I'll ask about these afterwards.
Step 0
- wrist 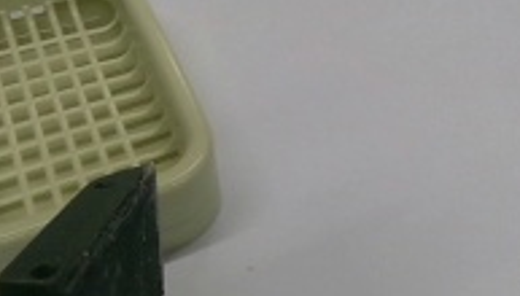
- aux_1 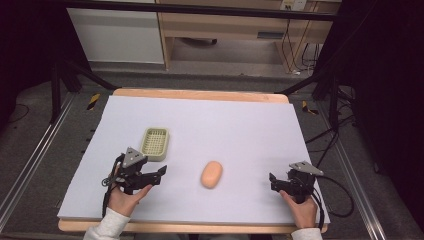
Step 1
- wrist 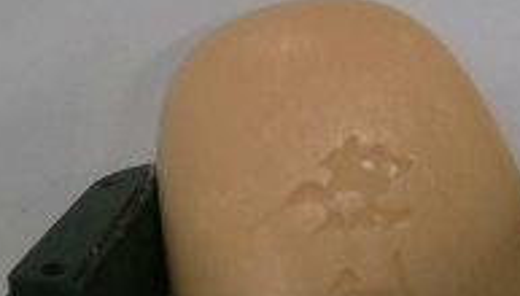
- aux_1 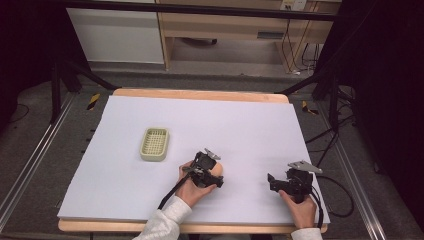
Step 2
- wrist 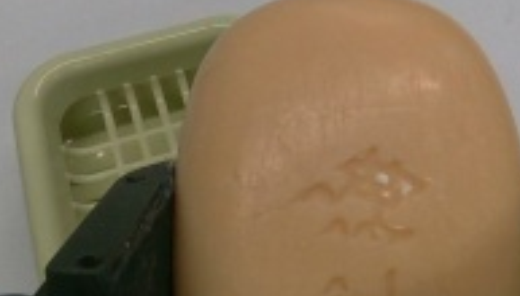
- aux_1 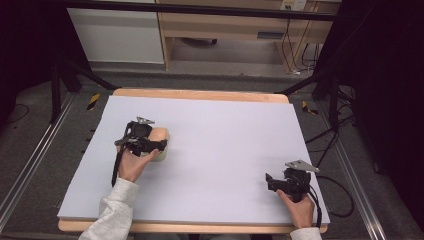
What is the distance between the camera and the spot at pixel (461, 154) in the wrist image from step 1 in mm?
Approximately 80 millimetres.
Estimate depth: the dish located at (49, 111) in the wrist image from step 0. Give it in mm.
Somewhere near 218 millimetres.
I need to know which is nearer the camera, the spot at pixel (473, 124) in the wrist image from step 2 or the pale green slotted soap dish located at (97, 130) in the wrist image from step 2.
The spot at pixel (473, 124) in the wrist image from step 2 sits closer.
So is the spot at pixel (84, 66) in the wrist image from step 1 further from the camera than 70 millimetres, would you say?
Yes.
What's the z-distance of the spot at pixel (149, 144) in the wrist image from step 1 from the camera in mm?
114 millimetres, roughly.
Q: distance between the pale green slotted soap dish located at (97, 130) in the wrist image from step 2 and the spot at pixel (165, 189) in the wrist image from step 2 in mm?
Straight line: 112 millimetres.
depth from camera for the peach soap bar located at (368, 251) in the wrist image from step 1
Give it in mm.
The peach soap bar located at (368, 251) in the wrist image from step 1 sits about 74 millimetres away.
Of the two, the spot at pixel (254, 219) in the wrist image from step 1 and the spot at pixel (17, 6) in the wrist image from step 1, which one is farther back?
The spot at pixel (17, 6) in the wrist image from step 1, by depth.
